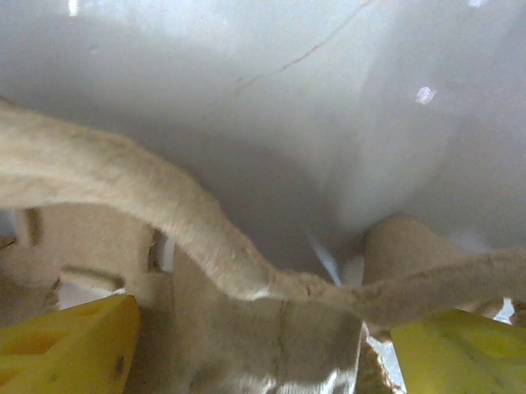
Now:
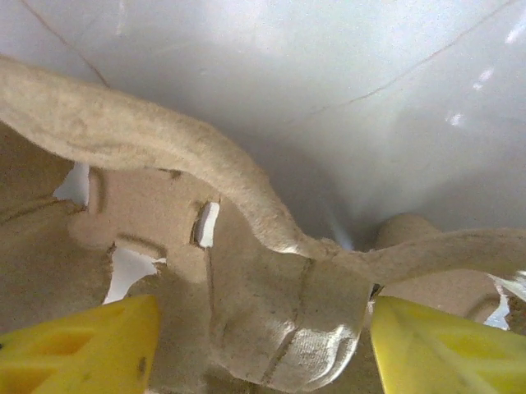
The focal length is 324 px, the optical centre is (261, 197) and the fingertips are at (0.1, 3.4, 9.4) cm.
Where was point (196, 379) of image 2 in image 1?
out of view
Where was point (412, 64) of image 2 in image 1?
[354, 7]
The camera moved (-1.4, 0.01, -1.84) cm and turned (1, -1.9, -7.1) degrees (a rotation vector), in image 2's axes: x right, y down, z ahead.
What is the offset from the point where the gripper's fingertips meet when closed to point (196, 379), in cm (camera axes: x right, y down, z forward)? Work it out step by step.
Match in image 1: out of view, so can't triangulate
Depth by eye: about 10.2 cm
Right of the camera = (x - centre x) * depth / focal length = (196 - 261) * 10.2 / 324 = -2.0 cm
Down from the camera = (y - centre y) * depth / focal length = (379 - 197) * 10.2 / 324 = 5.7 cm
Offset = (right, down, depth) - fingertips = (-2.0, 5.7, 10.2) - (0.1, 3.4, 9.4) = (-2.1, 2.3, 0.8) cm
If I closed now, would that point be between the fingertips? no
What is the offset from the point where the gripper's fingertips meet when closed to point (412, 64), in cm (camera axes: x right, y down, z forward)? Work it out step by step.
Match in image 1: (354, 7)
Lens distortion: small
Without the rotation = (354, 7) rotated by (-1, 1.9, 7.1) degrees = (387, 26)
Disparity in y = 26 - 64 = -38 px
Pixels from centre = 26 - 197 = -171 px
Depth = (focal length * move down - pixels from centre * move ahead) / disparity = (324 * 0.01 - (-171) * (-1.84)) / (-38) = (3.24 - 314.64) / (-38) = -311.4 / (-38) = 8.2 cm
Right of the camera = (x - centre x) * depth / focal length = (412 - 261) * 8.2 / 324 = 3.8 cm
Down from the camera = (y - centre y) * depth / focal length = (64 - 197) * 8.2 / 324 = -3.4 cm
Offset = (right, down, depth) - fingertips = (3.8, -3.4, 8.2) - (0.1, 3.4, 9.4) = (3.7, -6.8, -1.2) cm
If I closed now, would that point be between the fingertips? no
